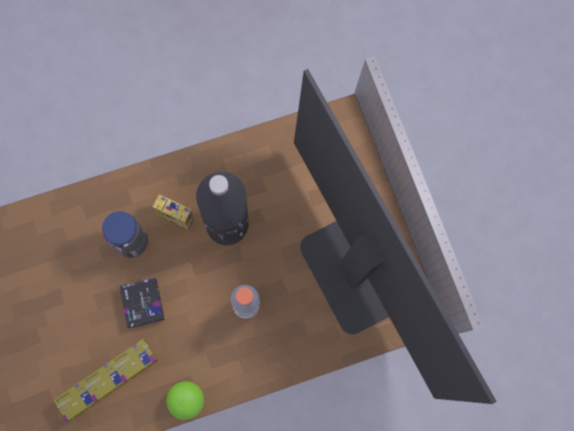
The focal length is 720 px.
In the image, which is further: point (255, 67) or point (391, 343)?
point (255, 67)

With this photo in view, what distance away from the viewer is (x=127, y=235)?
1.333 m

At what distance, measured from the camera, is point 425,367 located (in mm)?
1292

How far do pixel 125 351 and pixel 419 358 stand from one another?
556 mm

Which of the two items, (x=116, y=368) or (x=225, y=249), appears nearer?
(x=116, y=368)

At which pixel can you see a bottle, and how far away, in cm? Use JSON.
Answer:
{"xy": [245, 301], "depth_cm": 129.0}

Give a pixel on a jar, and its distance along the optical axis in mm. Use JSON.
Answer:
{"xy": [125, 234], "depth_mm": 1333}

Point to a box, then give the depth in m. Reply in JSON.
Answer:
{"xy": [106, 380], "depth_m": 1.374}

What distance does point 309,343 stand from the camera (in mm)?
1439

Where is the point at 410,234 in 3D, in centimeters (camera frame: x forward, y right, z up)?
(149.8, 25.4, -4.0)

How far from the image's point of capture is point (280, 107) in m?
2.508

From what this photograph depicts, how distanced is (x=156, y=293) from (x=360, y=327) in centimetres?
40.8

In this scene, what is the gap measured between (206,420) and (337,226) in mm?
1059

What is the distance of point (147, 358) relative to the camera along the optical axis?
1.385m

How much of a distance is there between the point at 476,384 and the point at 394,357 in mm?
1308

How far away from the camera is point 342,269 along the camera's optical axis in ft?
4.749

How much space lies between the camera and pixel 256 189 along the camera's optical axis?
59.31 inches

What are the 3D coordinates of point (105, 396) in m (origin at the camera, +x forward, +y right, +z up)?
(1.390, -0.351, -0.349)

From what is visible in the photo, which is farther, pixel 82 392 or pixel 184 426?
pixel 184 426

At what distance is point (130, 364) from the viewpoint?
1.382 m
